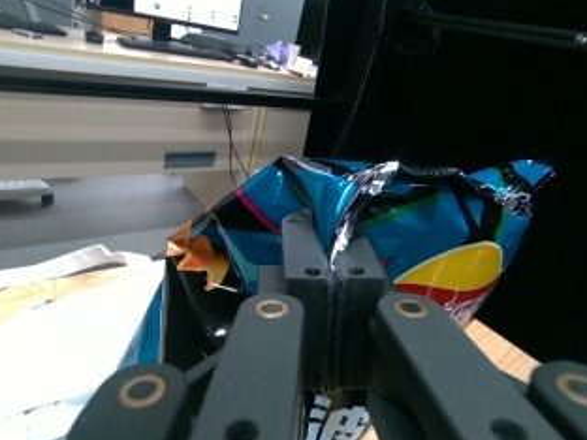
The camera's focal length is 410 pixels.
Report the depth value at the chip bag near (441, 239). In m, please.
0.125

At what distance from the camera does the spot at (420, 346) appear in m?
0.063

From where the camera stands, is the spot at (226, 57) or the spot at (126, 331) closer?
spot at (126, 331)

